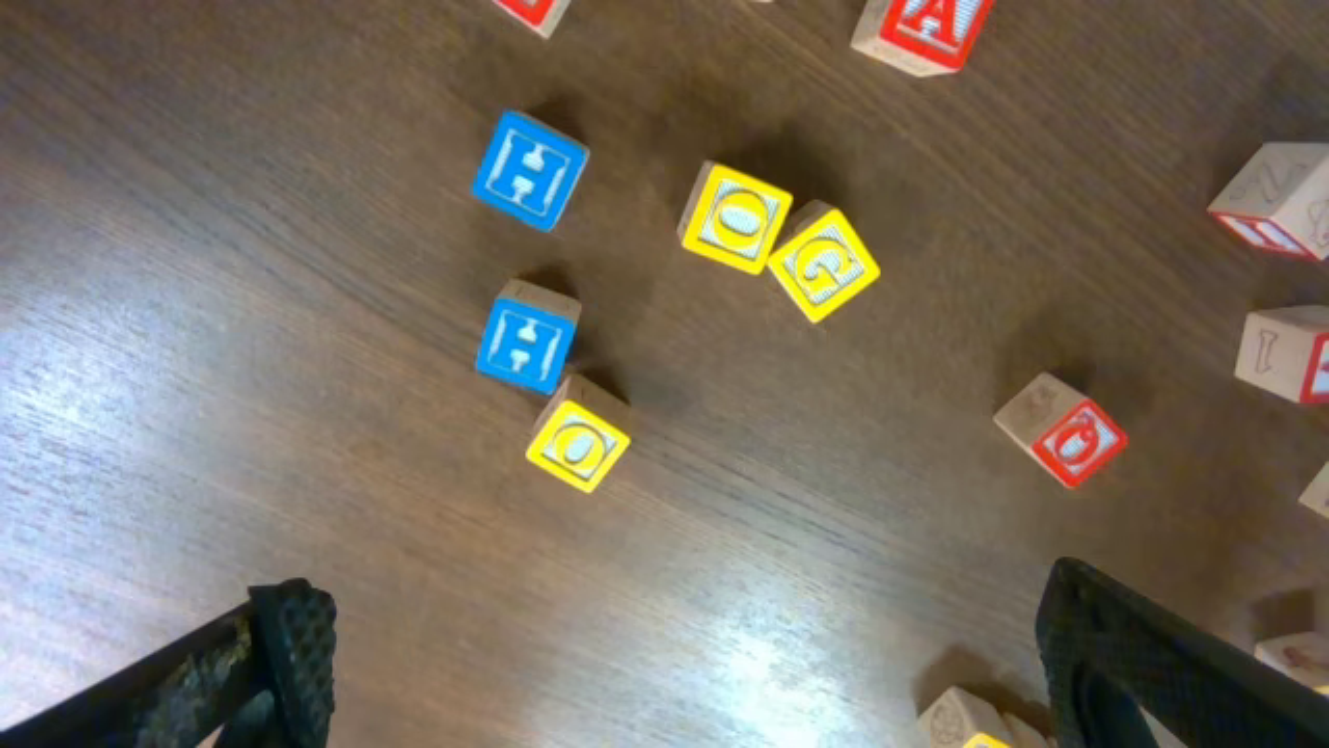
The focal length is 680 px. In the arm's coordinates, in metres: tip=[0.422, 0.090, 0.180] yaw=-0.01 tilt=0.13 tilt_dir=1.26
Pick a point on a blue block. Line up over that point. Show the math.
Blue block: pixel (528, 333)
Spot straight below the gripper: (646, 306)
Offset right in the image ≈ -0.043 m
Offset up in the image ≈ -0.002 m
Image right, in the arm's axes = (cos(yaw), sin(yaw)) = (cos(-0.01), sin(-0.01)) = (1.000, -0.010)
Image up, in the arm's axes = (-sin(yaw), cos(yaw)) = (0.010, 1.000)
Move = offset right · image right + offset up · image up = -0.043 · (1.000, -0.010) + (-0.002) · (0.010, 1.000) = (-0.043, -0.002) m
Goal = tip + move = (0.422, 0.090) + (-0.043, -0.002) = (0.379, 0.088) m
Distance to move = √((-0.043)² + (-0.002)²) = 0.043 m
Already lined up (within 0.02 m)? 0.043 ≥ 0.02, so no
